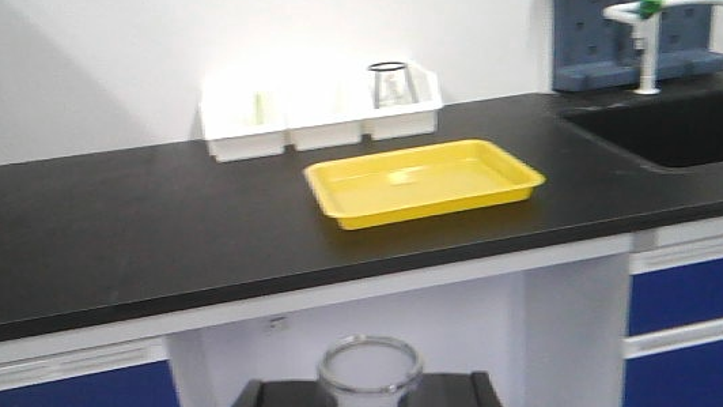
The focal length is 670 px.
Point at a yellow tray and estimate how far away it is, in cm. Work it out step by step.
Position in the image: (450, 177)
Edges: (317, 199), (524, 164)
Size in pixels = sqrt((524 - 317)**2 + (199 - 164)**2) = 210 px
Actual size ~ 33.1 cm
Distance = focal length * actual size / size in pixels = 670 * 33.1 / 210 = 105.6 cm
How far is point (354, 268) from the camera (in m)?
0.872
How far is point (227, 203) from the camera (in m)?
1.114
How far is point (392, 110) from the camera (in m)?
1.335
